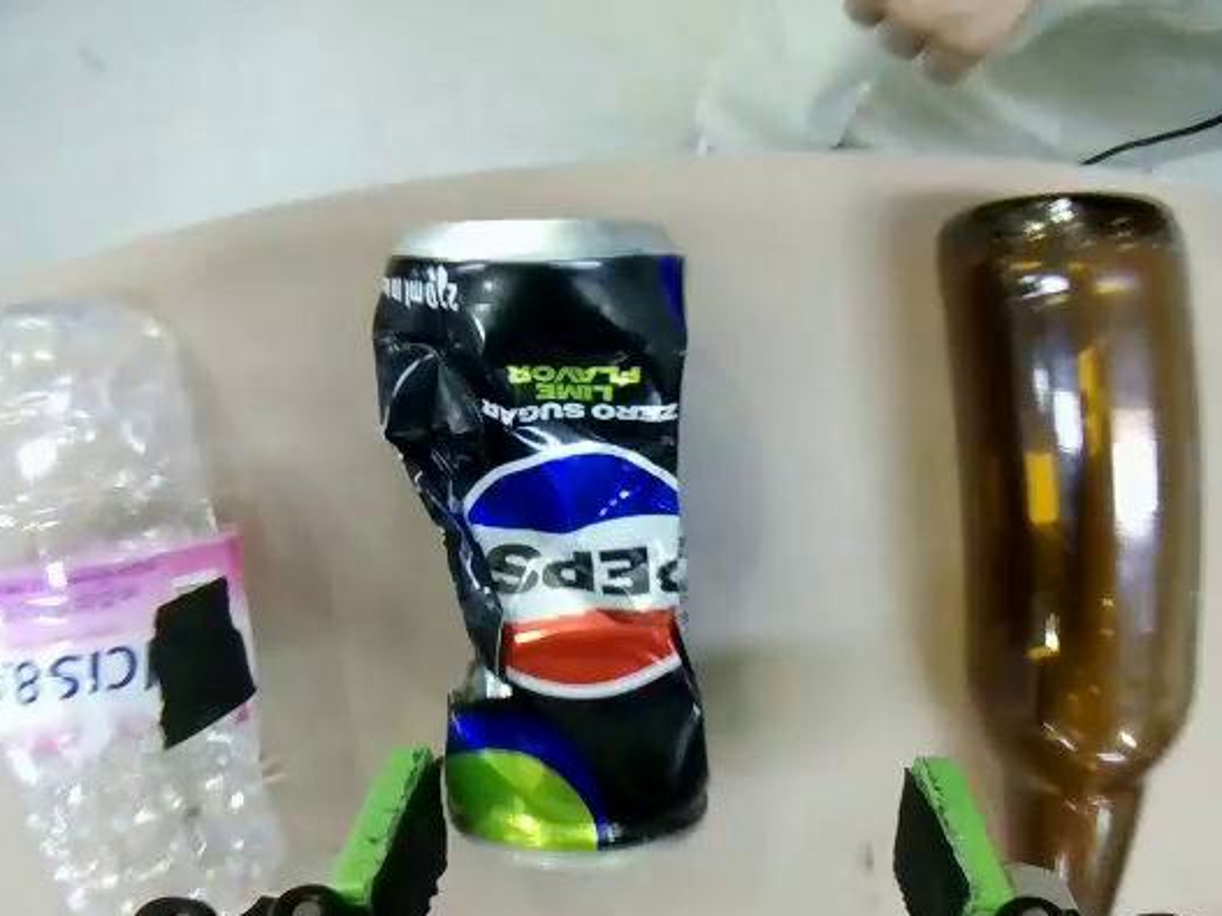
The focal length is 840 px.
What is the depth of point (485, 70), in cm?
85.1
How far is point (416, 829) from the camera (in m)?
0.124
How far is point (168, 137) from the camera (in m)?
0.829
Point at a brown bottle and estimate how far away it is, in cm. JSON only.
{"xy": [1067, 495], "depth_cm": 13.8}
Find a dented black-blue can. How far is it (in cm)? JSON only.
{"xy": [557, 611], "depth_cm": 13.7}
